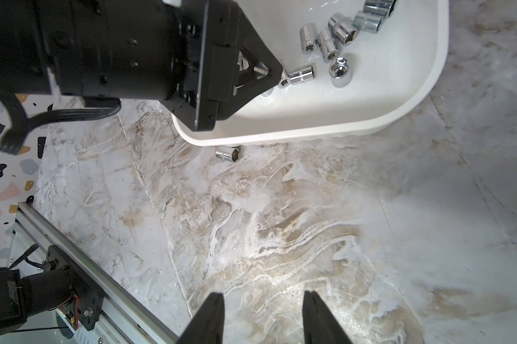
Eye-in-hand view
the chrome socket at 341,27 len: 3.2cm
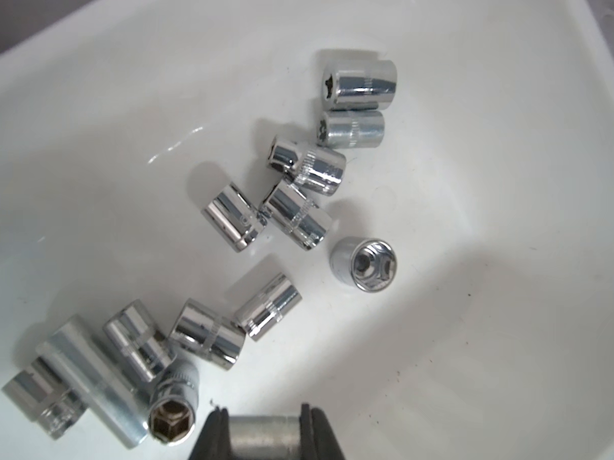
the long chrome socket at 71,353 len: 4.7cm
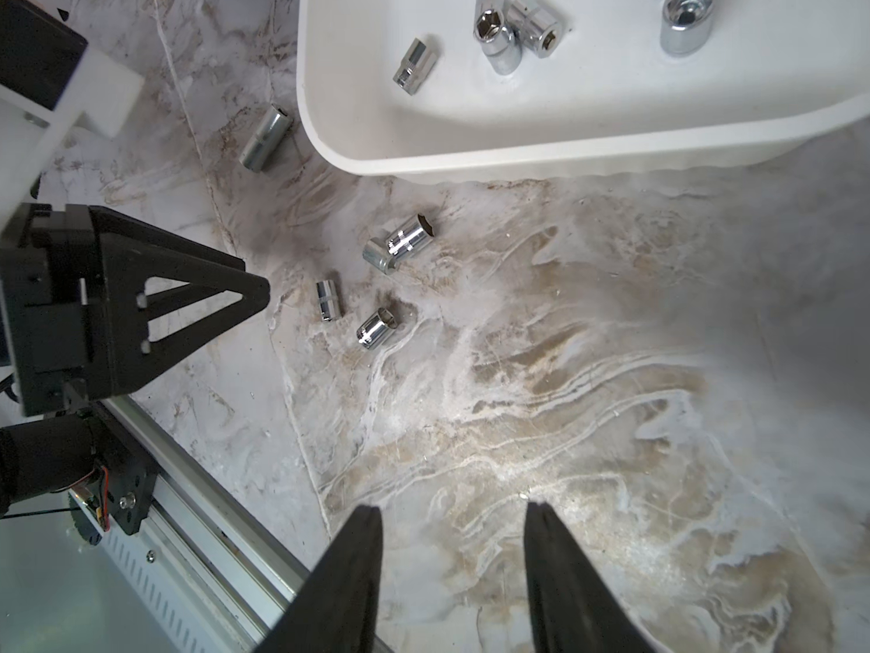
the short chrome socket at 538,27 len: 3.1cm
